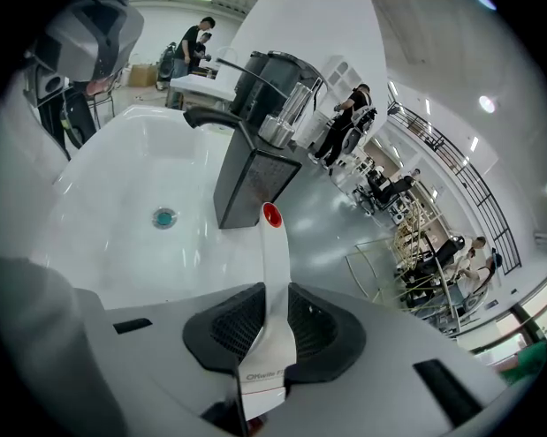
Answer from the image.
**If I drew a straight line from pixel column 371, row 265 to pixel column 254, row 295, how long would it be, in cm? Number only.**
170.1

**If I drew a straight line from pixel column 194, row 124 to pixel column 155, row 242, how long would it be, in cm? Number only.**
24.1

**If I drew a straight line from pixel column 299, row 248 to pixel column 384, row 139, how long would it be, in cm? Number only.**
552.8

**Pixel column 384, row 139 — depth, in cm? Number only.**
351.7

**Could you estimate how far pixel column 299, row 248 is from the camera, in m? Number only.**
0.959

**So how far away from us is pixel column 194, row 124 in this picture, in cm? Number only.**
12.1

